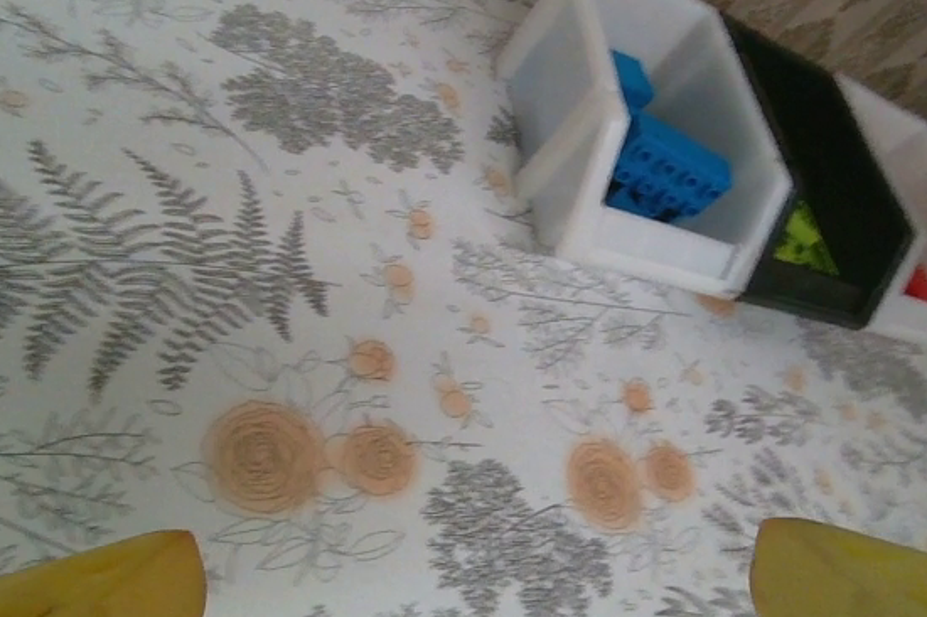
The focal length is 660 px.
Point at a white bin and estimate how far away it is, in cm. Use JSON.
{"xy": [580, 9], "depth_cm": 32.1}
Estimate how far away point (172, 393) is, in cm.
21.7
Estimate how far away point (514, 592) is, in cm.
24.3
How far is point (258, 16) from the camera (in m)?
0.32
